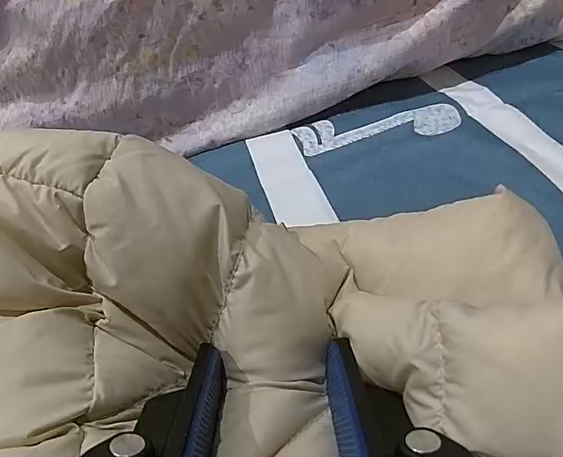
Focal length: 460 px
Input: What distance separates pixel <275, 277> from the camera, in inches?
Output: 4.6 inches.
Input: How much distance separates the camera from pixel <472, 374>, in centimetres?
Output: It's about 8.8 centimetres away.
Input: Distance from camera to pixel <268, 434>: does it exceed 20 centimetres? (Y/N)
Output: N
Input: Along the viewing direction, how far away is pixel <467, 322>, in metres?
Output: 0.093 metres or so.
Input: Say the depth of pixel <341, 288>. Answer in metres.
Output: It's about 0.125 metres away.
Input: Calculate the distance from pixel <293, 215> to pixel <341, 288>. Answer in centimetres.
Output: Just about 10.7 centimetres.
